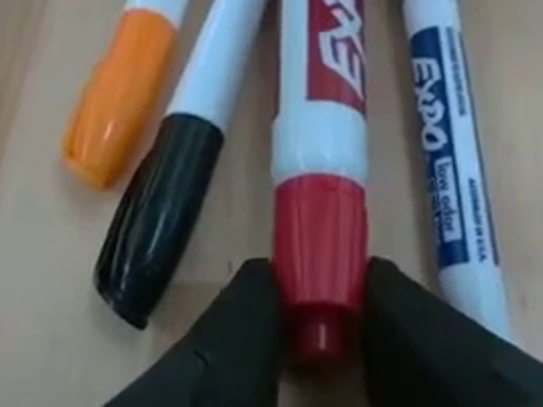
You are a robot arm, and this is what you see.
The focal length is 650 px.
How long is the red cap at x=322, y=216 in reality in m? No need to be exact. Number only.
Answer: 0.03
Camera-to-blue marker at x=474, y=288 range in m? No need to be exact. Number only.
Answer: 0.10
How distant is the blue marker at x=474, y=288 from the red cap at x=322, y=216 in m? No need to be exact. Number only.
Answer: 0.03
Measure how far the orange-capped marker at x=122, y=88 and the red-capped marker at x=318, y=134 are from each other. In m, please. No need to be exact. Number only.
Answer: 0.04
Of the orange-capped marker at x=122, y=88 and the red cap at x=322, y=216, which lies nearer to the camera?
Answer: red cap
